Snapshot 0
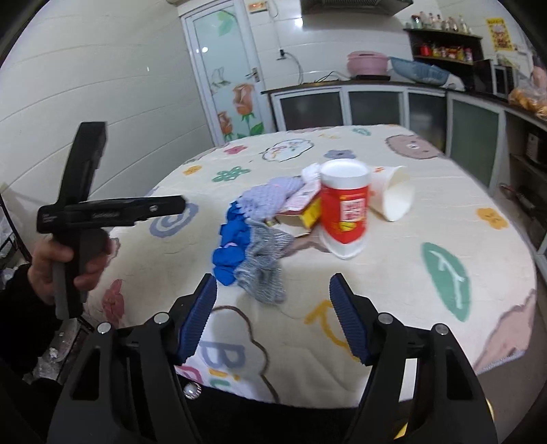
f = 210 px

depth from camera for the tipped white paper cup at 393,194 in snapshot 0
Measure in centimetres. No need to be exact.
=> 25 cm, roughly.
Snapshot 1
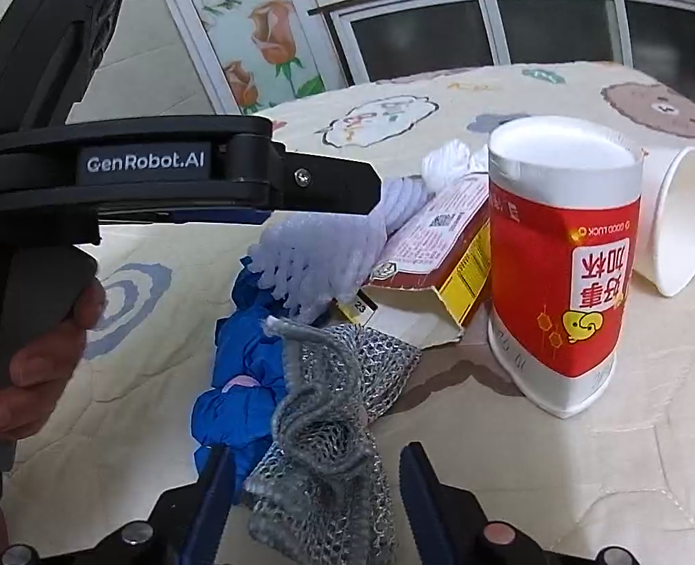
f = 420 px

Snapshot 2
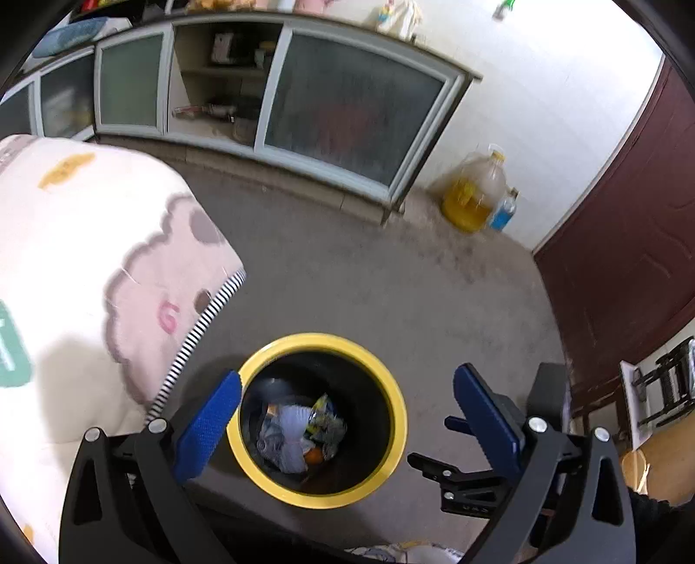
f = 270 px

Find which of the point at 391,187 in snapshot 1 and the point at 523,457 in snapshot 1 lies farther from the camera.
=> The point at 391,187 in snapshot 1.
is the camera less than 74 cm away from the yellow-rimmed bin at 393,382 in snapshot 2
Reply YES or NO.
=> YES
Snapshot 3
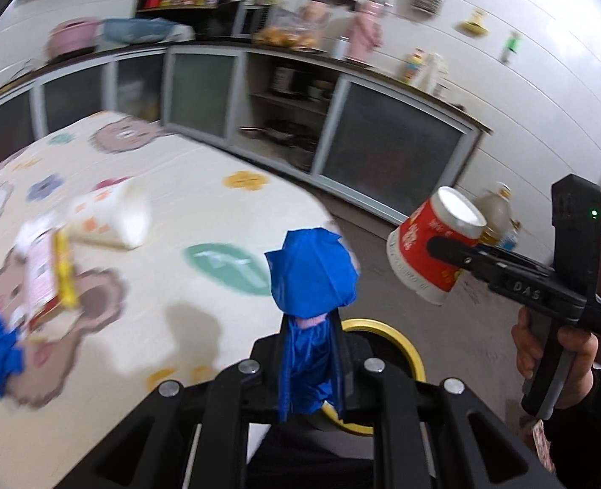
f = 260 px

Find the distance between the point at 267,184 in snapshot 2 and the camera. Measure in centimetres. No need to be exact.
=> Around 104 cm.
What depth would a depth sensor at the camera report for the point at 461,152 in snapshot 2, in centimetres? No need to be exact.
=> Maybe 126 cm.
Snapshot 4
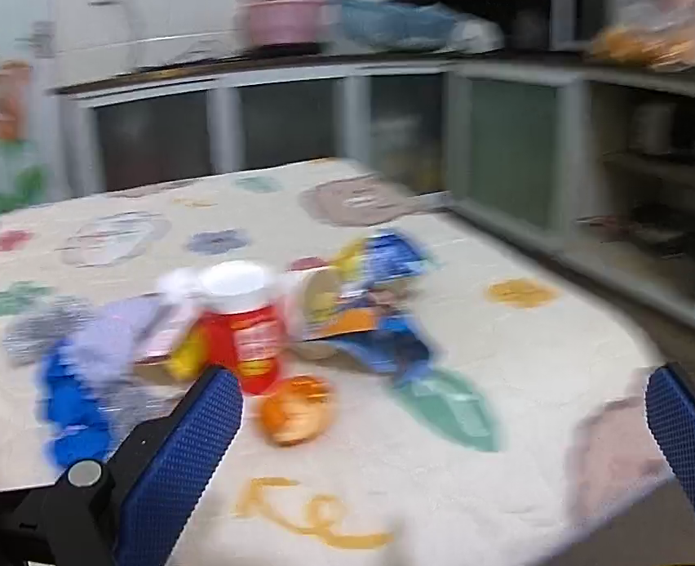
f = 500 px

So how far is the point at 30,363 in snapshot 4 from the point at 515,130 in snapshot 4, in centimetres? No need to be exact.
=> Around 153 cm, point to point.
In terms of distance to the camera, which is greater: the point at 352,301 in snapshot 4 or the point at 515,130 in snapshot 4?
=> That would be the point at 515,130 in snapshot 4.
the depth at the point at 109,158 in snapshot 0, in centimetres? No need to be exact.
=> It's roughly 88 cm from the lens.
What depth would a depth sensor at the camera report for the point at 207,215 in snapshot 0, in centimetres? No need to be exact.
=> The point at 207,215 in snapshot 0 sits about 36 cm away.
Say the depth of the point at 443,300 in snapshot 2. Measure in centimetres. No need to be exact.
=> Somewhere near 98 cm.
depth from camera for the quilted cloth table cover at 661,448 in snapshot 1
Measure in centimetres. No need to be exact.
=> 11 cm, roughly.
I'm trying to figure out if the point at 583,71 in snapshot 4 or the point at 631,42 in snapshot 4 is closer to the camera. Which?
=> The point at 631,42 in snapshot 4 is closest.
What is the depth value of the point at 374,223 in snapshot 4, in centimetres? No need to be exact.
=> Looks like 67 cm.
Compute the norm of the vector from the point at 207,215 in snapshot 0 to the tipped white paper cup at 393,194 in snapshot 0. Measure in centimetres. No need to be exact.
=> The distance is about 30 cm.
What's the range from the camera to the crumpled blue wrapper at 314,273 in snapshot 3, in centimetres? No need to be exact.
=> Somewhere near 10 cm.
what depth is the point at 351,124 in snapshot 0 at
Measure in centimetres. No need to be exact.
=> That's 130 cm.
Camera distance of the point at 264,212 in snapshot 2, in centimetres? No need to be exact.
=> That's 94 cm.
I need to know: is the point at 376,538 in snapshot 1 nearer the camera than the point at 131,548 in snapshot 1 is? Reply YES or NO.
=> NO
